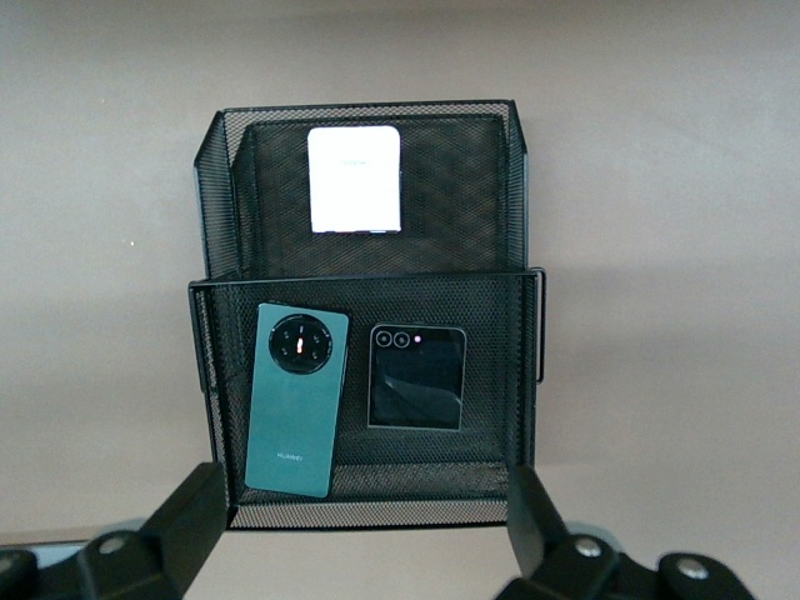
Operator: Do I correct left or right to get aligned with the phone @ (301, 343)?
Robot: Left
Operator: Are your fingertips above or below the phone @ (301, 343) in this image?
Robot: Below
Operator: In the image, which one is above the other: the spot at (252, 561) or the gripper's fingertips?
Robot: The gripper's fingertips
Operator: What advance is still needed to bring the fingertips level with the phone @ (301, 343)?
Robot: 205 millimetres
